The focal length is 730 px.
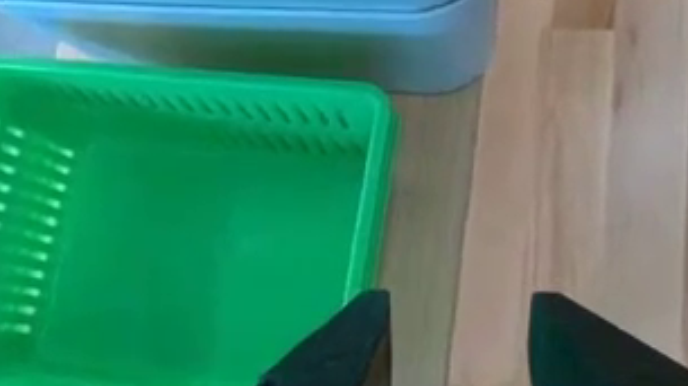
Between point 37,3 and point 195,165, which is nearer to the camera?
point 37,3

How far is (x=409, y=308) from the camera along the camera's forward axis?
27.6 centimetres

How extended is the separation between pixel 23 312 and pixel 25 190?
4.7cm

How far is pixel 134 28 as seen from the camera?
0.858 feet

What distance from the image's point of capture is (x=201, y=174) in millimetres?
306

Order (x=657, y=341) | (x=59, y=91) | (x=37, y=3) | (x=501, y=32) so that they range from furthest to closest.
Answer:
(x=501, y=32) → (x=657, y=341) → (x=59, y=91) → (x=37, y=3)

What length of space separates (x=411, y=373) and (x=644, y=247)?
0.643 feet

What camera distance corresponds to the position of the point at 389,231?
285mm

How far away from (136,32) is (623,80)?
0.945 ft

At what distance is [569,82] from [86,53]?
27.4 cm

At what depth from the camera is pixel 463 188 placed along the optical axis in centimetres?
28.3

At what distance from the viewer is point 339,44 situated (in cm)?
25.1

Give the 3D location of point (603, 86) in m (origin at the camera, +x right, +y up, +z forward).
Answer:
(0.156, 0.064, 0.427)

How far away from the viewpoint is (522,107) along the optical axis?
1.434 ft

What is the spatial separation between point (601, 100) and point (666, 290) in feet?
0.385

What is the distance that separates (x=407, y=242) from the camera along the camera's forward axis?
28.3 cm

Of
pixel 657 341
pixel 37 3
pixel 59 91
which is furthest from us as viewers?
pixel 657 341

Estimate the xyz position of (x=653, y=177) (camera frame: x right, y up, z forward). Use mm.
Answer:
(178, 9, 406)

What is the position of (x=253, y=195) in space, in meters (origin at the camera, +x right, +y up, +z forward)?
(-0.036, -0.001, 0.300)

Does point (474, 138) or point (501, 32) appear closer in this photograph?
point (474, 138)

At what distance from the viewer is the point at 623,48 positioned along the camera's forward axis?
42.9 cm

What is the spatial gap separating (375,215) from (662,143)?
0.253 m

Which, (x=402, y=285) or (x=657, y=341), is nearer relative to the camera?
(x=402, y=285)
